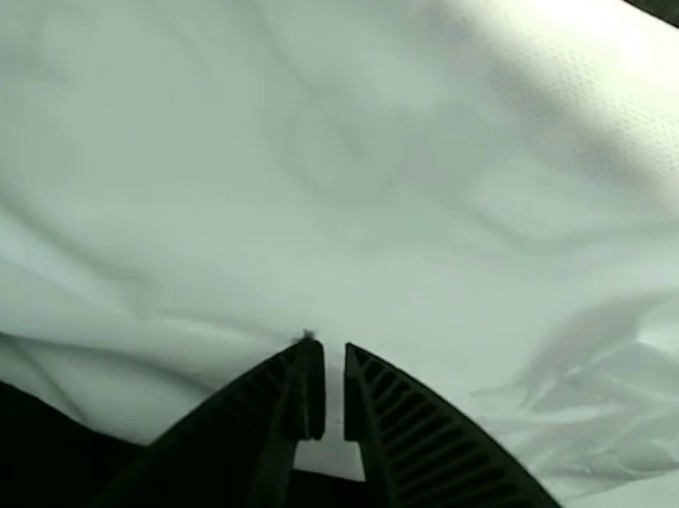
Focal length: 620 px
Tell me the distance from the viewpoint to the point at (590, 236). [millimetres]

~143mm

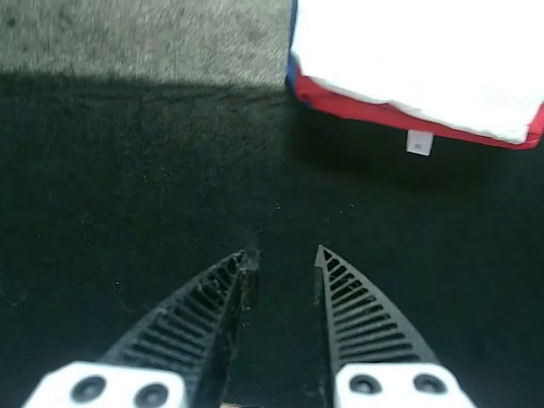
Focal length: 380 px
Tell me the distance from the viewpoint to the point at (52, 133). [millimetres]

~264mm

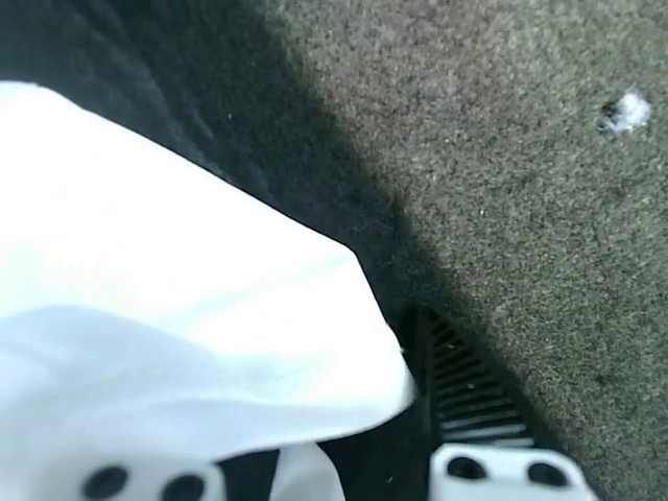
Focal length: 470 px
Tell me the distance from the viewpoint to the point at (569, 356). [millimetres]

~142mm

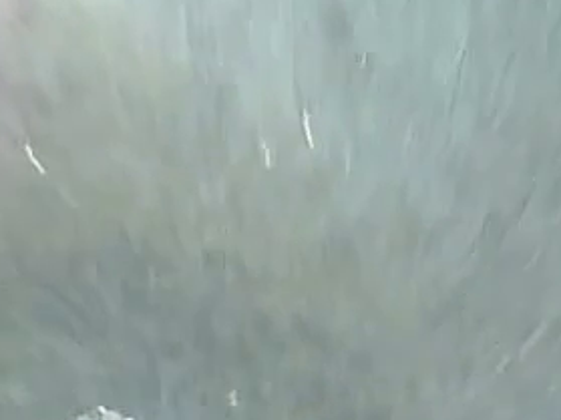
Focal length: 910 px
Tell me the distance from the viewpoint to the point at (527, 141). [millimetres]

~188mm

